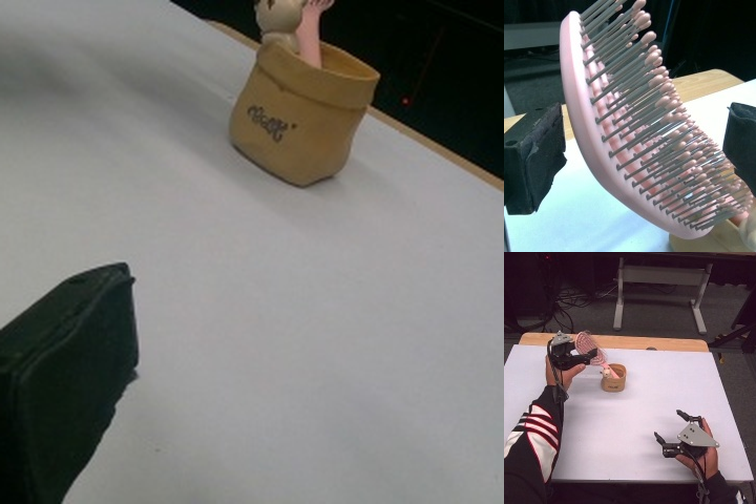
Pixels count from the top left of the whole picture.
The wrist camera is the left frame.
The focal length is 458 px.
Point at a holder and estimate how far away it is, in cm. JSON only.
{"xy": [301, 97], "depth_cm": 27.1}
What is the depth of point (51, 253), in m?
0.191
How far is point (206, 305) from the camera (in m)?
0.194
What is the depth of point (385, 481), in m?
0.154
